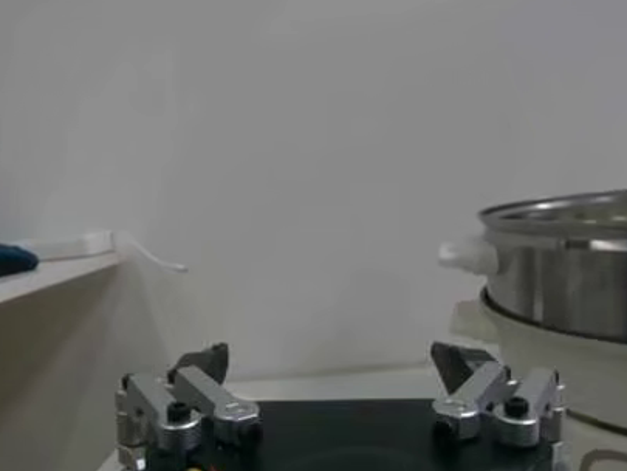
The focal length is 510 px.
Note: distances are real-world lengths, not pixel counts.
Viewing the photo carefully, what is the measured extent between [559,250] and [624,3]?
1.631 ft

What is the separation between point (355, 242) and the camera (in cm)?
68.4

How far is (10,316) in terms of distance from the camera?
2.379 ft

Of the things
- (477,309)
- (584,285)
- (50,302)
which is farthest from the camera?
(50,302)

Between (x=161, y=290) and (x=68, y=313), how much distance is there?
0.468ft

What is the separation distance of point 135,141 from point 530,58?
1.728 feet

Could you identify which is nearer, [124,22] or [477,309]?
[477,309]

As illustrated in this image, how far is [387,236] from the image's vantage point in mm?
681

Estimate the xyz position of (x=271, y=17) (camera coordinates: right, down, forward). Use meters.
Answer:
(-0.055, -0.282, 0.656)

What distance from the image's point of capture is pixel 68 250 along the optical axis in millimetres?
611

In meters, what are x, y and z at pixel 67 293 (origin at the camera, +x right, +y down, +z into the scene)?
(-0.351, 0.082, 0.716)

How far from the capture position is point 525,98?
64.9 cm

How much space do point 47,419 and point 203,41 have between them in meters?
0.586

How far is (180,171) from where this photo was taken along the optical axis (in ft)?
2.252

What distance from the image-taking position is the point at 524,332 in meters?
0.329

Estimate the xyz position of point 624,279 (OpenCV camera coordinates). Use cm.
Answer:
(16.9, 2.4, 27.7)

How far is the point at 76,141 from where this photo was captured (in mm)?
690

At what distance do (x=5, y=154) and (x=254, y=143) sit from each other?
35.3cm

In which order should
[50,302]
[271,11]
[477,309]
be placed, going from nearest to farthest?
[477,309] → [271,11] → [50,302]

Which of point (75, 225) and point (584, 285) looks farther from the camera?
point (75, 225)

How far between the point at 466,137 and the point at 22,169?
0.607 metres

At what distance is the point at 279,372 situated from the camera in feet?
2.339
